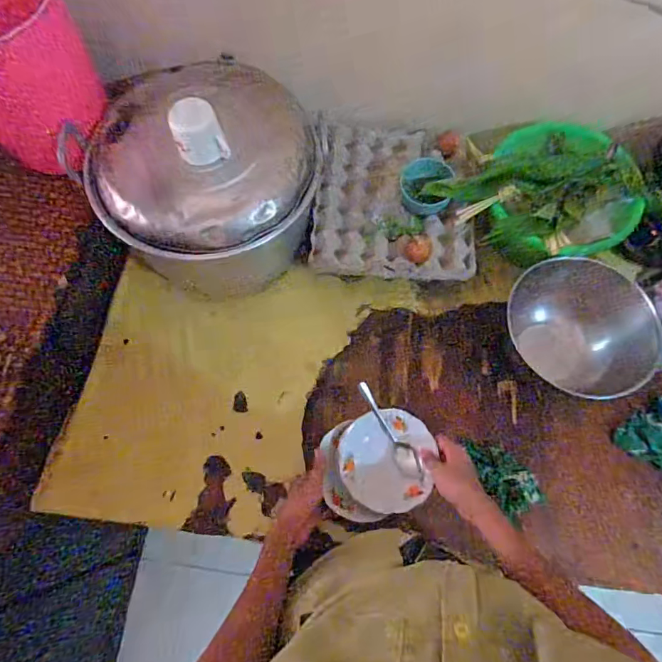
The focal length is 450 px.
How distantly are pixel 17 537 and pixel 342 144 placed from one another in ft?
2.919

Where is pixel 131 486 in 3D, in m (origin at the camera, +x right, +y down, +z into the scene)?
(-0.382, 0.298, 0.855)

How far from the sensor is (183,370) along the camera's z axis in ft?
2.867

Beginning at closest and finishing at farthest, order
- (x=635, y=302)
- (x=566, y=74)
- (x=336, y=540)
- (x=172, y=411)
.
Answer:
(x=336, y=540), (x=635, y=302), (x=172, y=411), (x=566, y=74)

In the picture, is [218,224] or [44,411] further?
[44,411]

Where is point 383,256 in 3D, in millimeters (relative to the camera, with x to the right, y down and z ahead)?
(97, -138, 827)

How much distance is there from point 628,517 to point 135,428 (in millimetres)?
892

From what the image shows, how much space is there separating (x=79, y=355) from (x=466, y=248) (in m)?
0.747

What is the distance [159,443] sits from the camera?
86.7cm

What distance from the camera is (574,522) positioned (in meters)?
0.774

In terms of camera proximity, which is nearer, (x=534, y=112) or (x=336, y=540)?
(x=336, y=540)

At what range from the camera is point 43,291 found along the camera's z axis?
0.774m

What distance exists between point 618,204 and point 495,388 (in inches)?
15.28

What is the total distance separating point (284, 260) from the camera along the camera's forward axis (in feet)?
2.891

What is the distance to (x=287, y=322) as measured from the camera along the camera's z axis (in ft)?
2.856

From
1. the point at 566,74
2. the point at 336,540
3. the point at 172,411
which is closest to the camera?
the point at 336,540

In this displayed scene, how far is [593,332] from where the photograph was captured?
0.804 m

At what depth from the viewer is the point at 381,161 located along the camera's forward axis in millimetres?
883

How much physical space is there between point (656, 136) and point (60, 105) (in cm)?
105.7

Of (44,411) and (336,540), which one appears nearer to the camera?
(336,540)

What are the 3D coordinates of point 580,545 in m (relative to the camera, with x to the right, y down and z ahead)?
(0.425, 0.366, 0.762)

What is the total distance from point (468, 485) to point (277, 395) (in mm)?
368

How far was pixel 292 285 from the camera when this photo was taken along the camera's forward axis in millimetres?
882
